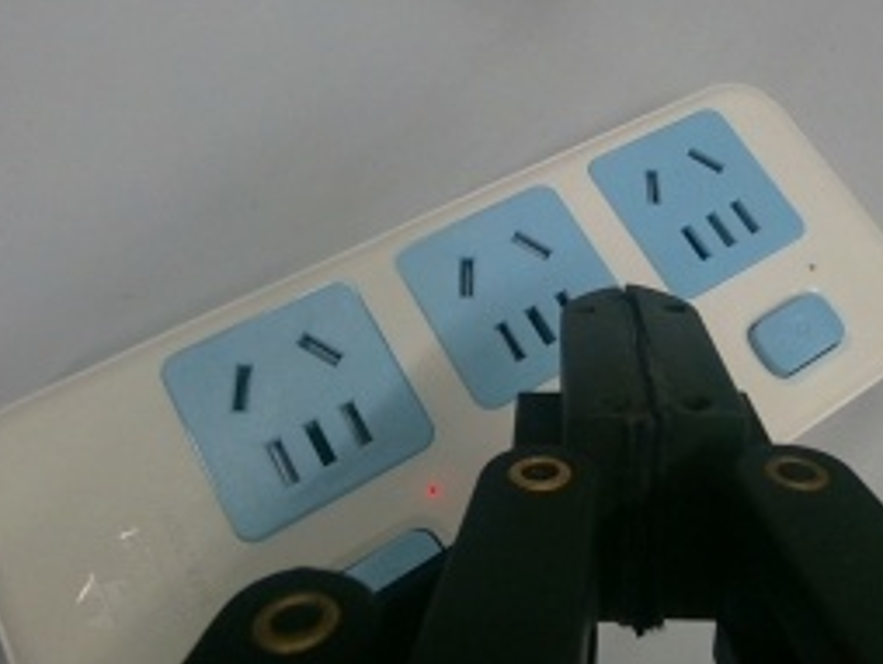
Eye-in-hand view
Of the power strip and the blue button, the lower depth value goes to the power strip.
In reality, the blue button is 1.2 centimetres wide.
